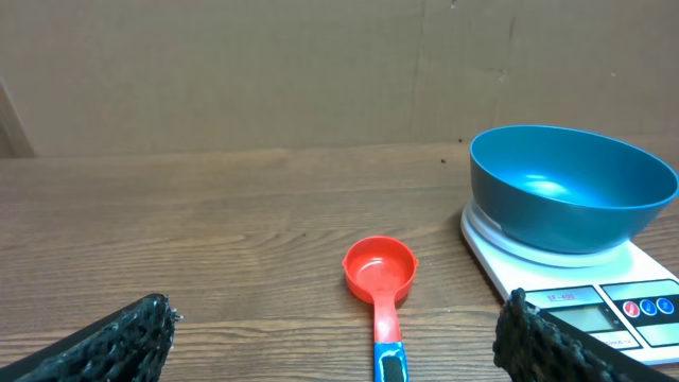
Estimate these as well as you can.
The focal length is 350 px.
<question>Distance, the point at (260, 171) to the blue bowl at (570, 186)? (in mm) Tell me briefly.</question>
<answer>Roughly 409 mm in a straight line.</answer>
<question>Distance, the white scale at (574, 292) to the red scoop at (379, 266)? (in mm) Tell me briefly.</question>
<answer>Roughly 164 mm in a straight line.</answer>
<question>Distance, the brown cardboard wall at (265, 73) to the point at (305, 271)? (in mm) Tell me briefly.</question>
<answer>Roughly 347 mm in a straight line.</answer>
